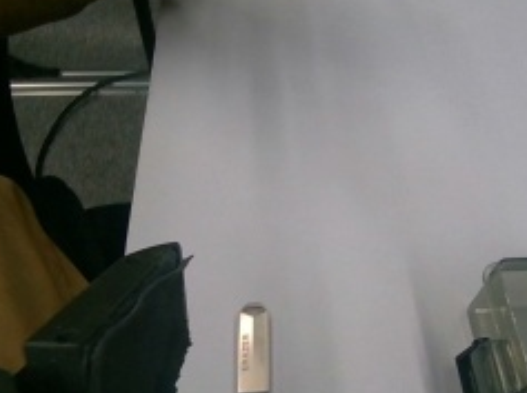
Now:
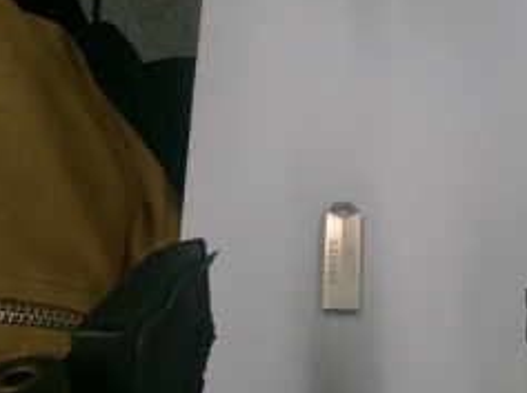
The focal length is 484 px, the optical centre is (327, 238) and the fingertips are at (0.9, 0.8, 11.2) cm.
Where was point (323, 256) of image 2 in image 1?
[238, 348]
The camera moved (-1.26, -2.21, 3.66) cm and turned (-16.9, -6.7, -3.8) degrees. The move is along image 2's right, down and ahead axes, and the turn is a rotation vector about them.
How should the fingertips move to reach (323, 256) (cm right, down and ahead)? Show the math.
Match in image 1: (238, 348)
Lens distortion: small
With the camera's turn undone = (238, 348) rotated by (16.9, 6.7, 3.8) degrees = (295, 199)
Parallax in y = 199 − 256 = -57 px
Pixels from centre = 199 − 238 = -39 px
Depth = (focal length × move down − pixels from centre × move ahead) / parallax = (484 × (-2.21) − (-39) × 3.66) / (-57) = (-1069.64 − (-142.74)) / (-57) = -926.9 / (-57) = 16.3 cm
Right of the camera = (x − centre x) × depth / focal length = (323 − 327) × 16.3 / 484 = -0.1 cm
Down from the camera = (y − centre y) × depth / focal length = (256 − 238) × 16.3 / 484 = 0.6 cm
Offset = (right, down, depth) − fingertips = (-0.1, 0.6, 16.3) − (0.9, 0.8, 11.2) = (-1.0, -0.2, 5.1) cm
If I closed now, would that point be between the fingertips? no
